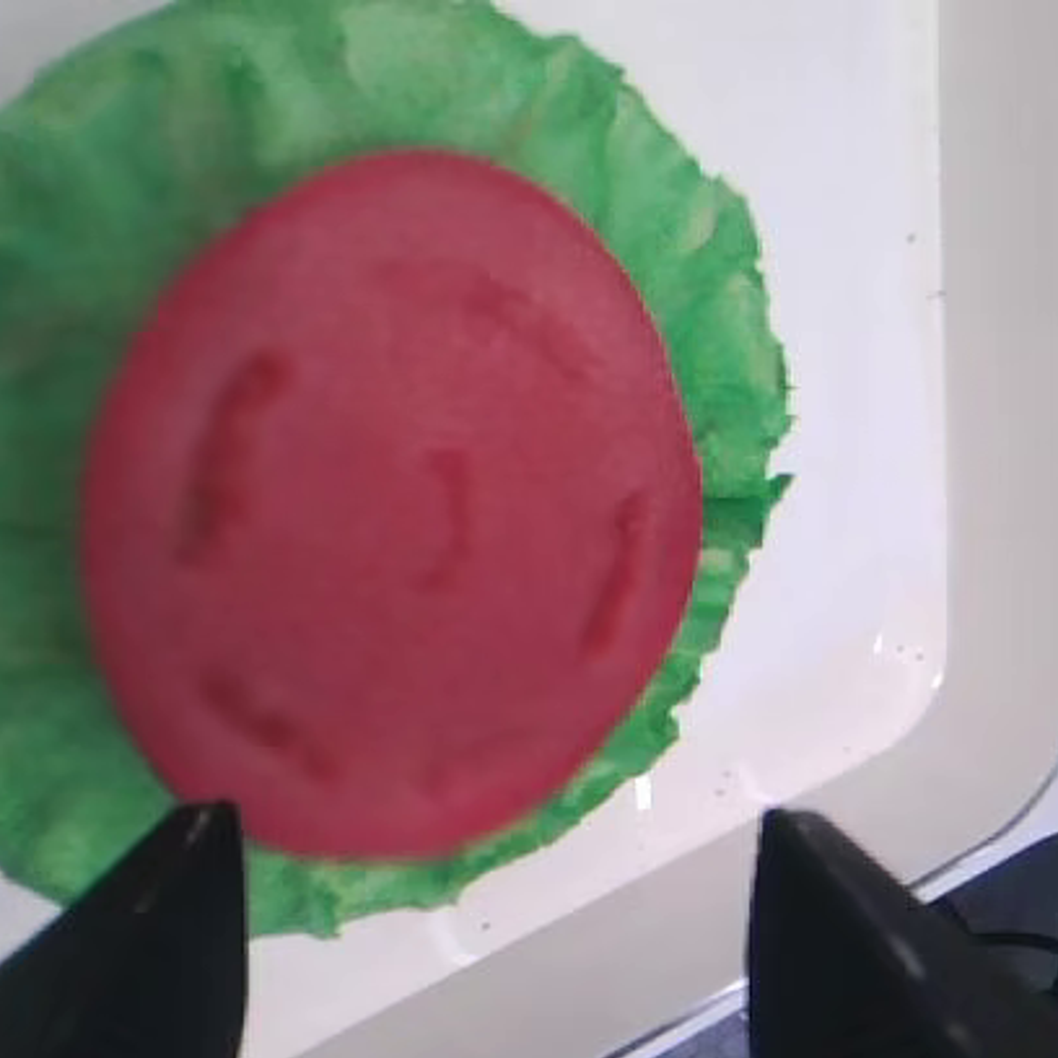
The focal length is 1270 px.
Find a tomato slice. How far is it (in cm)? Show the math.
Pixel: (395, 499)
Edges: (112, 697), (658, 333)
Apparent size = √((658 − 112)² + (697 − 333)²) = 656 px
Real size ≈ 7.5 cm
Depth = focal length × real size ÷ apparent size = 1270 × 7.5 ÷ 656 = 14.5 cm
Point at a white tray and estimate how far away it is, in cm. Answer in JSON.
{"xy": [908, 143], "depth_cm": 20.1}
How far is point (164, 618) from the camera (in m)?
0.133
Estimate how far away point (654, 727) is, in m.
0.185
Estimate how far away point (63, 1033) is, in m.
0.078
